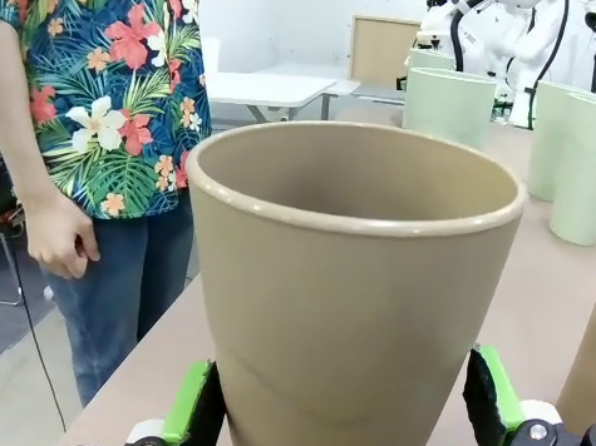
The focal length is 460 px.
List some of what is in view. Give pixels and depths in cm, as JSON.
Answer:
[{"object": "tan cup", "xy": [359, 298], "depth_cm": 7.6}]

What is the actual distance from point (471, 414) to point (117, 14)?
0.585 m

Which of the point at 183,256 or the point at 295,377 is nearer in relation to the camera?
the point at 295,377

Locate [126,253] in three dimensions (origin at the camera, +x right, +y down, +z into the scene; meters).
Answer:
(-0.261, 0.046, 0.657)

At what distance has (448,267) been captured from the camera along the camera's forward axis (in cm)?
7.5

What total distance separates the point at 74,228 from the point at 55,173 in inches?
3.11

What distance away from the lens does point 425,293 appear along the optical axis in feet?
0.252

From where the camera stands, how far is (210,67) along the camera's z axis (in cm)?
152.5

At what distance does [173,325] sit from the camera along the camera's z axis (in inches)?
11.53

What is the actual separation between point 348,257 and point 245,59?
3122 mm

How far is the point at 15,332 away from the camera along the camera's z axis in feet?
5.031

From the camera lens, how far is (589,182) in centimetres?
42.0

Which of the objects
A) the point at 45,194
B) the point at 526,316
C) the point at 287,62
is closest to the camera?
the point at 526,316

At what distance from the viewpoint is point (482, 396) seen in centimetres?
10.8

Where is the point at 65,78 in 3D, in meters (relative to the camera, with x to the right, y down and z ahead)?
(-0.293, -0.184, 0.504)

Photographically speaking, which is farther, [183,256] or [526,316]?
[183,256]

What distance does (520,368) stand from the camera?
26.5 cm

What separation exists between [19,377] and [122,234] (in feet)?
3.665
